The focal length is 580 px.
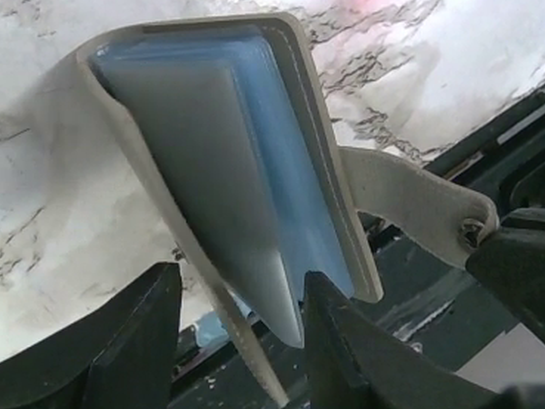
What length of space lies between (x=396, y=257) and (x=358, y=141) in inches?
2.95

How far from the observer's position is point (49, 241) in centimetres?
19.9

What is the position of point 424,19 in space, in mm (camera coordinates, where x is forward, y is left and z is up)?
(251, -65, 79)

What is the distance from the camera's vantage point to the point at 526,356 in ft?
1.326

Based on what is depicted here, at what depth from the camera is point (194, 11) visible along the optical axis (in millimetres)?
197

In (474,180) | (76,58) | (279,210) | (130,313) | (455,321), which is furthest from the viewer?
(455,321)

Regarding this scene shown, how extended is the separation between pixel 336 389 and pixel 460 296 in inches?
10.62

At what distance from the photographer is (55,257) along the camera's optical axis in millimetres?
203

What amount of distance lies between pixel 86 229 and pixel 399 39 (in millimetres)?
150

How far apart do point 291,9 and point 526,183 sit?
0.596 feet

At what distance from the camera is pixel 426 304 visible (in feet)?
1.059

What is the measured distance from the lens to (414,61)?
0.256 metres

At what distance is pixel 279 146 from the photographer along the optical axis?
145mm

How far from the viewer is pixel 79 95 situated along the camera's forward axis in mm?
187

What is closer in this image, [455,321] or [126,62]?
[126,62]

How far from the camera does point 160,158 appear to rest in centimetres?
15.8

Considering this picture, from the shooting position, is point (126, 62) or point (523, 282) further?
point (126, 62)

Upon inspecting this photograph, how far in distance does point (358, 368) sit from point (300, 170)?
74 millimetres

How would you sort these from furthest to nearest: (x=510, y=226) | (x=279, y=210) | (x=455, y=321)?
(x=455, y=321), (x=279, y=210), (x=510, y=226)

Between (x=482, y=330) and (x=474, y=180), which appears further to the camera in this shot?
(x=482, y=330)

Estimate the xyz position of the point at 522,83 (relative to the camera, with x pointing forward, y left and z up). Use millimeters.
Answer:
(299, -128, 62)

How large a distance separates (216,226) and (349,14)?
117mm

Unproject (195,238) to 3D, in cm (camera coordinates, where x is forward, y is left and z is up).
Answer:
(16.6, 2.2, -1.0)
